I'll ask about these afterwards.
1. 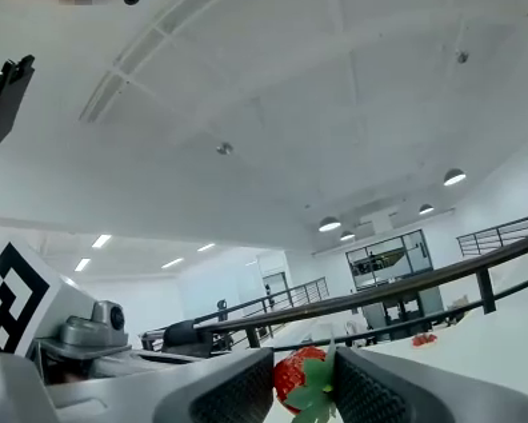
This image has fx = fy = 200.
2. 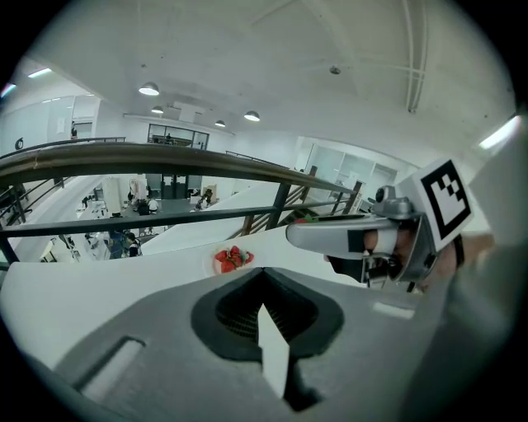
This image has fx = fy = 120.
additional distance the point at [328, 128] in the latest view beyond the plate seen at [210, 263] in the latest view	2.78 m.
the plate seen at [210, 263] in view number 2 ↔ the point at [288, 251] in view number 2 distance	0.27 m.
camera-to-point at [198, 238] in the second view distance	2.06 m.
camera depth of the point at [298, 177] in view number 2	0.69 m.
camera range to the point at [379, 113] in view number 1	3.27 m.
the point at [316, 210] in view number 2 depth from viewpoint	3.99 m.
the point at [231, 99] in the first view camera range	2.70 m.
